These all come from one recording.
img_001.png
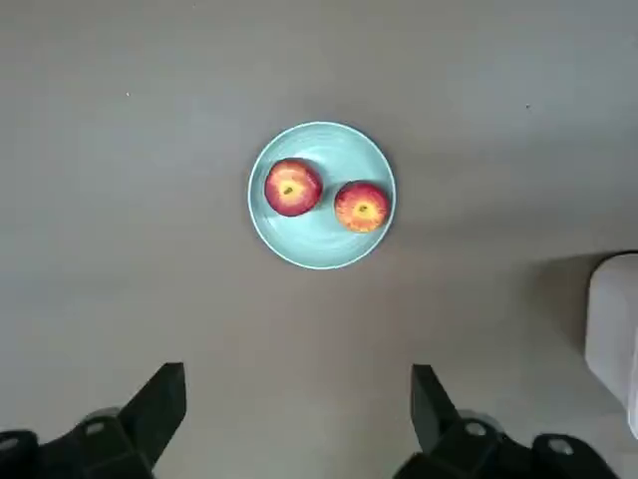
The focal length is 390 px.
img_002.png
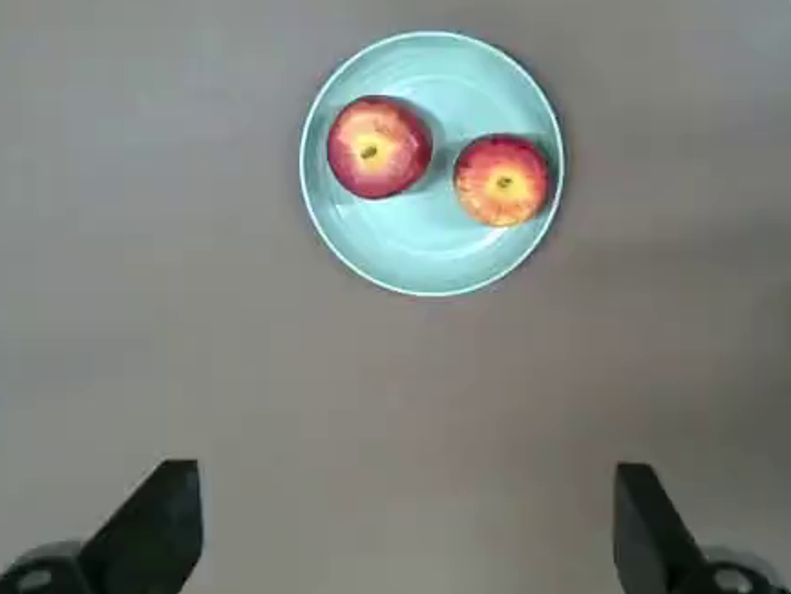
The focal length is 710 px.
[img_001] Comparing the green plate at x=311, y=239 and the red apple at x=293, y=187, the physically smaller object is the red apple.
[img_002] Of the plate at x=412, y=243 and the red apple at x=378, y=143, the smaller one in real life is the red apple.
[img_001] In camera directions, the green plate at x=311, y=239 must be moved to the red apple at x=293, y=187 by 0.8 inches to the left, 2.5 inches up and 3.1 inches back.
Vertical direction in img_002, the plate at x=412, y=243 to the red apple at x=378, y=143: up.
